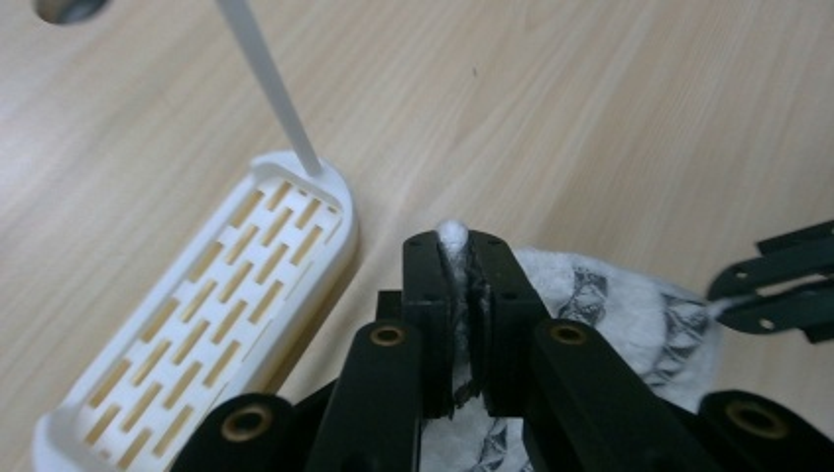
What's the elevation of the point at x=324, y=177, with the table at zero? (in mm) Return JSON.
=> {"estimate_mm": 26}
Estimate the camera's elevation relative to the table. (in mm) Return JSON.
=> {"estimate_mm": 205}
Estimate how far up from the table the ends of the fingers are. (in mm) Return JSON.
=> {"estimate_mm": 96}
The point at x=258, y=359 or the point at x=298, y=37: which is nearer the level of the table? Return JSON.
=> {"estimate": "point at x=298, y=37"}
